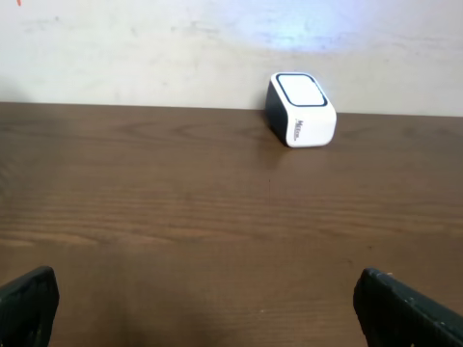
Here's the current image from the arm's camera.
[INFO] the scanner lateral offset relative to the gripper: right by 15.1 cm
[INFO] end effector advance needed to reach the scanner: 41.4 cm
